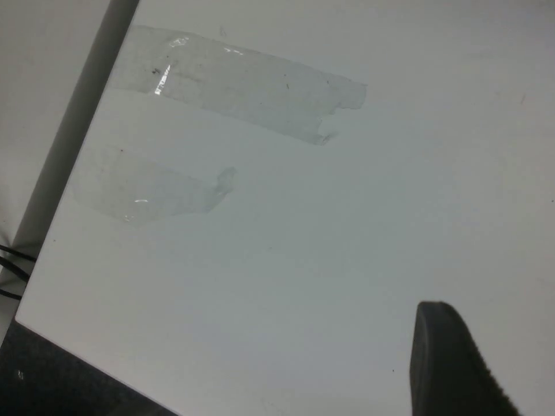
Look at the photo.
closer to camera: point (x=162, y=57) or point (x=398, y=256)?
point (x=398, y=256)
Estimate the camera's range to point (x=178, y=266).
14.4 in
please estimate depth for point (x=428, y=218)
12.5 in
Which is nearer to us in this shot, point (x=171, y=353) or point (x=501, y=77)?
point (x=501, y=77)
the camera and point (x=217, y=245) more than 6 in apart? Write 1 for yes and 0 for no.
1
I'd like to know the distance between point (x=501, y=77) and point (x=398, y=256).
4.9 in
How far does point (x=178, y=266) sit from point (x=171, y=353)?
2.3 in
